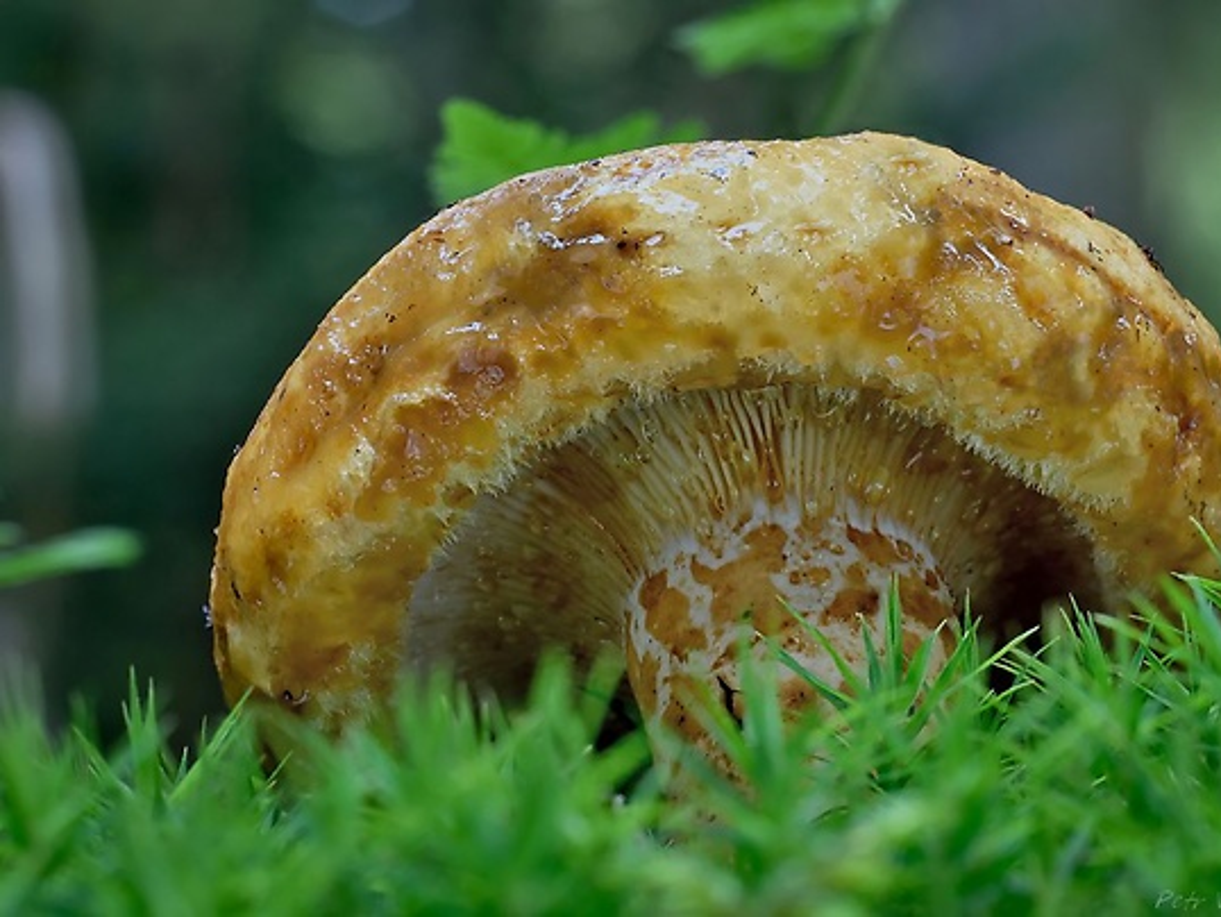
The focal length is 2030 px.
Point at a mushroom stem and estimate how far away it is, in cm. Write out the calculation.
Location: (759, 600)
Edge pixels: (627, 654), (931, 552)
Apparent span = sqrt((931 - 627)^2 + (654 - 552)^2) = 321 px
Actual span: about 3.1 cm
Depth = focal length * actual span / apparent span = 2030 * 3.1 / 321 = 19.6 cm
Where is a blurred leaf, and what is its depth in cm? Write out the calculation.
Location: (529, 146)
Edge pixels: (436, 155), (702, 128)
Apparent span = sqrt((702 - 436)^2 + (155 - 128)^2) = 267 px
Actual span: about 3.3 cm
Depth = focal length * actual span / apparent span = 2030 * 3.3 / 267 = 25.1 cm
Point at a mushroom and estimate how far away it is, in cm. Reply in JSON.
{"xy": [718, 425], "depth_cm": 19.7}
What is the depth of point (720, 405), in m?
0.196
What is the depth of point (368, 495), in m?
0.192
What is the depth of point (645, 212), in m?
0.188
